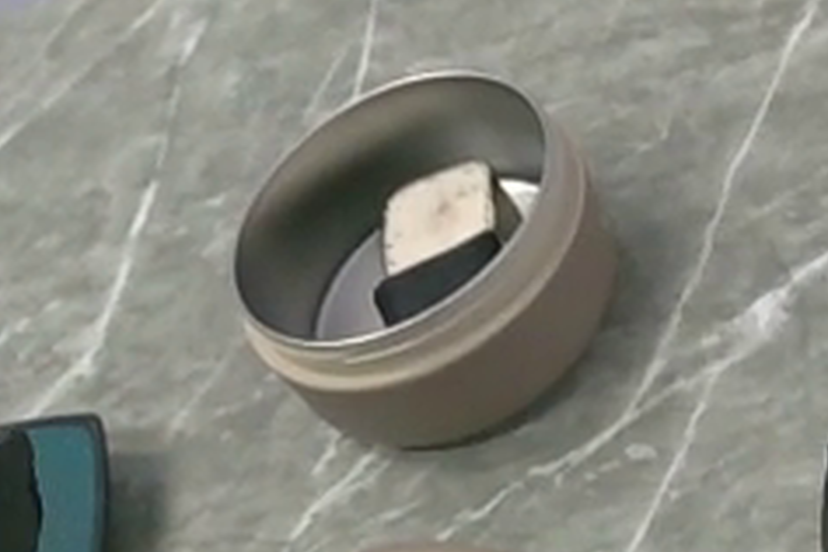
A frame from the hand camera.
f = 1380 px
1. For my lab report, what is the width of the lunch box? No need to be exact. Use a full sentence.
For the lunch box, the width is 0.11 m.
